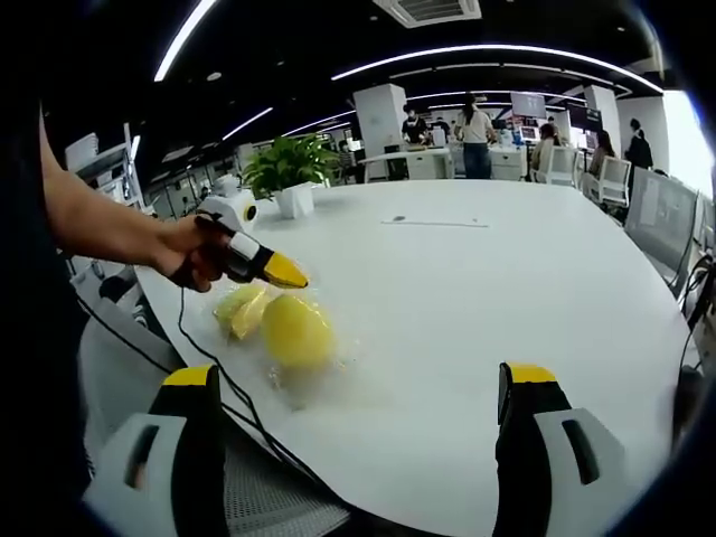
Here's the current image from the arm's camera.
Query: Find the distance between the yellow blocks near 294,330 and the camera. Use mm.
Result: 237 mm
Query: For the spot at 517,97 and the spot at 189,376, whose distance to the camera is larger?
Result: the spot at 517,97
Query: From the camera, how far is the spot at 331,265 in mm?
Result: 478 mm
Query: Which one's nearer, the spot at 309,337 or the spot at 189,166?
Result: the spot at 309,337
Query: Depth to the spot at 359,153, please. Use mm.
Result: 5350 mm
